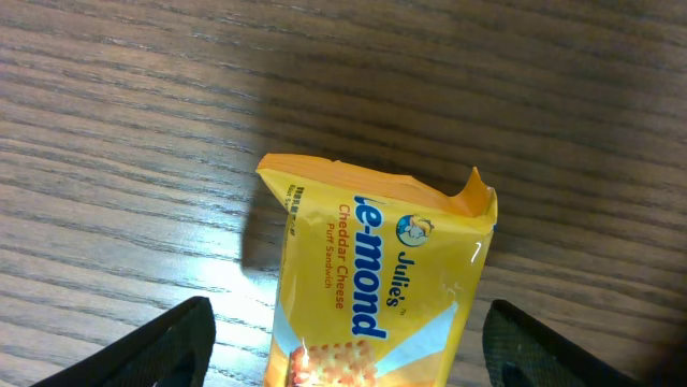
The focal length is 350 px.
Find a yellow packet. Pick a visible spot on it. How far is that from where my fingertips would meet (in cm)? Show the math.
Where the fingertips would meet: pixel (342, 317), depth ≈ 9.5 cm
Yellow packet: pixel (388, 241), depth ≈ 8.0 cm
Forward = object depth - fingertip depth = 8.0 - 9.5 = -1.5 cm
Right of the fingertips ≈ 1.1 cm
Down from the fingertips ≈ -2.3 cm
Distance = √(forward² + right² + down²) = √((-1.5)² + 1.1² + (-2.3)²) = 3.0 cm
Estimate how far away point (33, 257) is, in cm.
11.4
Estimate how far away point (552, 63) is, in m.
0.095
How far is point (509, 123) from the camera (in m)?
0.099
